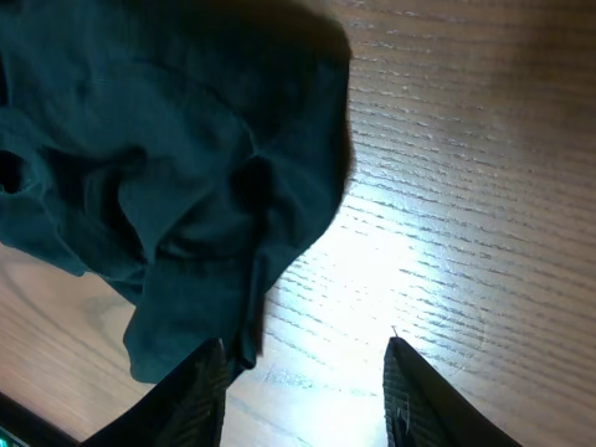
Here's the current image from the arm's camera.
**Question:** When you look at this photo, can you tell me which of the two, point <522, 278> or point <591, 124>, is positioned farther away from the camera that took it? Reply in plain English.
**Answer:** Of point <522, 278> and point <591, 124>, the one sitting further away is point <522, 278>.

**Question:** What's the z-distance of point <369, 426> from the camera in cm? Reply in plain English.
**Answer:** Measured from the camera, point <369, 426> is 20.8 cm away.

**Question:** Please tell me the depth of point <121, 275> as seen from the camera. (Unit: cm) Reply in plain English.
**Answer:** The camera sees point <121, 275> at a depth of 20.5 cm.

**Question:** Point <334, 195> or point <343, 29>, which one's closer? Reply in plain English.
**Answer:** Out of point <343, 29> and point <334, 195>, closest to the camera is point <343, 29>.

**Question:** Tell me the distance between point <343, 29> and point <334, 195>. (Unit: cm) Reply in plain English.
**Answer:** Going straight from point <343, 29> to point <334, 195> covers 6.3 cm.

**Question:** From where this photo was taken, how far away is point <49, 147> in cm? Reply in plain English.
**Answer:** The picture puts point <49, 147> at a depth of 20.5 cm.

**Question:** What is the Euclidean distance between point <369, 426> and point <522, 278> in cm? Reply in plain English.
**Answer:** distance from point <369, 426> to point <522, 278> is roughly 11.4 cm

